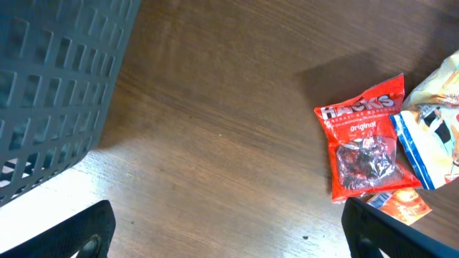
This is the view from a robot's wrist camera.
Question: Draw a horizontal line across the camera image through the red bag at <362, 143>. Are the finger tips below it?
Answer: yes

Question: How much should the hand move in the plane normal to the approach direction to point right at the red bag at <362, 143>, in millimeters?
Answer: 174 mm right and 78 mm down

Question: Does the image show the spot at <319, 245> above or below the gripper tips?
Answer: below

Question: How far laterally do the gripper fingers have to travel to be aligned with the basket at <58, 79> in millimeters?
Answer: 158 mm left

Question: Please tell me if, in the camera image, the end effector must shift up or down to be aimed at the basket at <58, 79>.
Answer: up

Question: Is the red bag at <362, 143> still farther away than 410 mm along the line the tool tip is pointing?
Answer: no

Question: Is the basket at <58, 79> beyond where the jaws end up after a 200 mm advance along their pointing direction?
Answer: no

